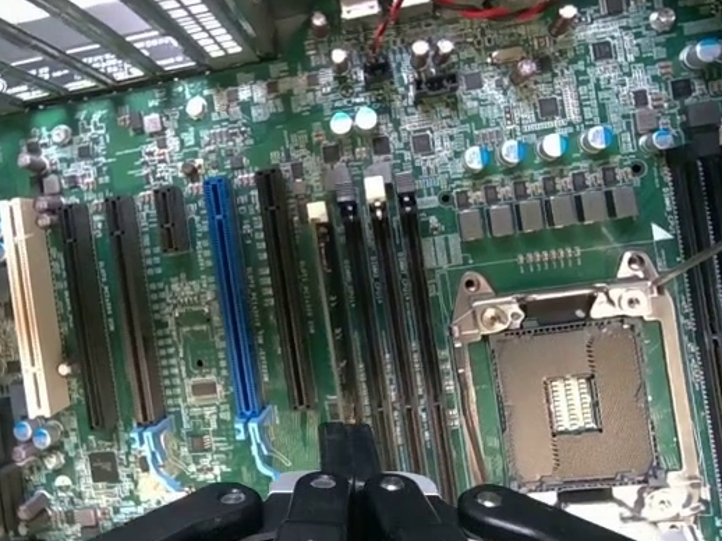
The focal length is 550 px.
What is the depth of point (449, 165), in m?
0.202
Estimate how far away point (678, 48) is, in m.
0.190
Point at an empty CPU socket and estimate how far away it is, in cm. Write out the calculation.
Location: (574, 399)
Edges: (563, 326), (582, 484)
Size in the image = √((582 − 563)² + (484 − 326)²) = 159 px
Physical size ≈ 5.7 cm
Depth = focal length × physical size / size in the image = 550 × 5.7 / 159 = 19.7 cm
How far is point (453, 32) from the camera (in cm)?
20.1
